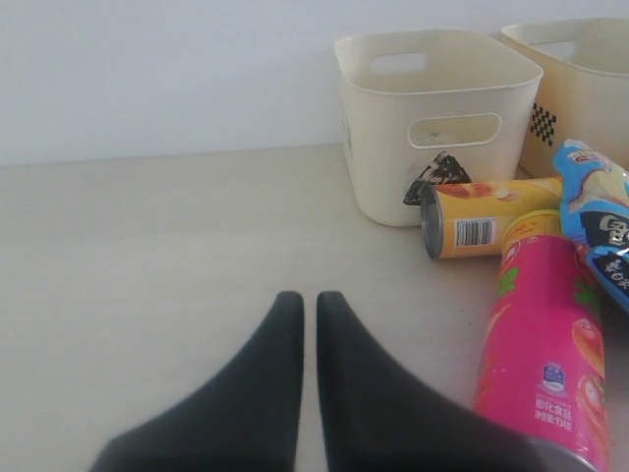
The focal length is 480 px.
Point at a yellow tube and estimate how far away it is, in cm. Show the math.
Position in the image: (483, 215)
Edge pixels: (490, 182), (494, 254)
Size in pixels = sqrt((494 - 490)^2 + (254 - 182)^2) = 72 px
Real size ≈ 6.3 cm
Distance from the camera = focal length * real size / size in pixels = 480 * 6.3 / 72 = 42.0 cm
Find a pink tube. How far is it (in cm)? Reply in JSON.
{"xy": [545, 345], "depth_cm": 27.4}
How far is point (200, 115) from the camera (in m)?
0.659
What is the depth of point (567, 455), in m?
0.221
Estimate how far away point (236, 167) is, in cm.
64.8
